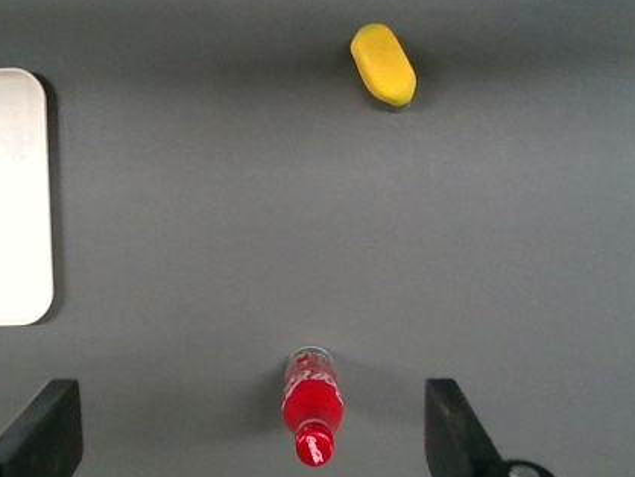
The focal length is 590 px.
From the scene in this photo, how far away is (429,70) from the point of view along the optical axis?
59.9 cm

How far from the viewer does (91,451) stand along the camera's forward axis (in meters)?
0.619

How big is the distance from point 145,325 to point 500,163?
15.93 inches

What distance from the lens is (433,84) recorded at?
600 millimetres

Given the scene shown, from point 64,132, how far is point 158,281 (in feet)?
0.606

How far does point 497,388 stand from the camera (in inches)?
24.72

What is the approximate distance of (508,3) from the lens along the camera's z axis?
0.596 meters

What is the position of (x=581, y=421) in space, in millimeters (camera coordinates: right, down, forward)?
(271, 187, 634)

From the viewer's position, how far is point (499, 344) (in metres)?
0.624

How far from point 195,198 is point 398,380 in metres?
0.283

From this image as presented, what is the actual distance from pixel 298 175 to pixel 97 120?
0.217m

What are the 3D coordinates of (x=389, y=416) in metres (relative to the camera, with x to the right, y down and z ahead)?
(0.074, 0.183, 0.627)

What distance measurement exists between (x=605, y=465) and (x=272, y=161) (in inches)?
18.30

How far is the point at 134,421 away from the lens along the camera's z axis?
2.028 ft

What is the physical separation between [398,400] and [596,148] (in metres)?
0.330

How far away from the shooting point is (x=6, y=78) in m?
0.583

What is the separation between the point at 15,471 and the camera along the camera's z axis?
109 millimetres

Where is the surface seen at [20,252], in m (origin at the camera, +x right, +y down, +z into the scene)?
(-0.311, 0.015, 0.598)
